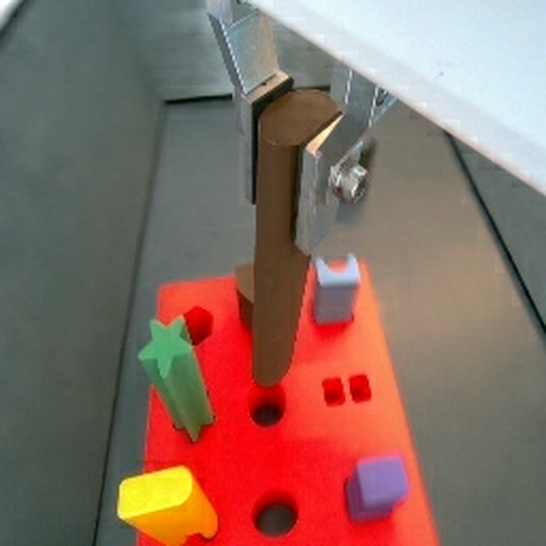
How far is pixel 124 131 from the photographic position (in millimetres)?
509

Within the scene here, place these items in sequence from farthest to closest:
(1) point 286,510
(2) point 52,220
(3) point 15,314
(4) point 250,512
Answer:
1. (2) point 52,220
2. (3) point 15,314
3. (1) point 286,510
4. (4) point 250,512

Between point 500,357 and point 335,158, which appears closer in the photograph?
point 335,158

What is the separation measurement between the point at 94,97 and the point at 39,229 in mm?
204

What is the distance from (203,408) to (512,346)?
0.351m

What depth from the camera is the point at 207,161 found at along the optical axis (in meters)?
0.546

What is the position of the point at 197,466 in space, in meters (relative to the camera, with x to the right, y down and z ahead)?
(-0.059, 0.121, 0.282)

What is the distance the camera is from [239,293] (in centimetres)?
30.4

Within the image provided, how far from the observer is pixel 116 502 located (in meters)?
0.315

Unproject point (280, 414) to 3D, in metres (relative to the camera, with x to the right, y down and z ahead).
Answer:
(0.014, 0.106, 0.338)

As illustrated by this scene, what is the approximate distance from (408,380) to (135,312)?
0.326 m

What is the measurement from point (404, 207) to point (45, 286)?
459 mm

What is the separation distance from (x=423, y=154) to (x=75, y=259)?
0.518 m

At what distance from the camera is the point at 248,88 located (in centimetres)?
13.4

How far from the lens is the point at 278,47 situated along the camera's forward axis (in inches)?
24.31

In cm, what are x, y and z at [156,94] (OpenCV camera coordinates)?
(-20.1, -24.8, 60.8)

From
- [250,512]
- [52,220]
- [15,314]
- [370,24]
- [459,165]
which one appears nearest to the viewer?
[370,24]

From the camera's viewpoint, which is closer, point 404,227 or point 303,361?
point 303,361

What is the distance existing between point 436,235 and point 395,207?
6.3 cm

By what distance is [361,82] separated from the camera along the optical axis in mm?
102

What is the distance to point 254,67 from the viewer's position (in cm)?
13.3

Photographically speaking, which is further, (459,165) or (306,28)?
(459,165)

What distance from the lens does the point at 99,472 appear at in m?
0.320
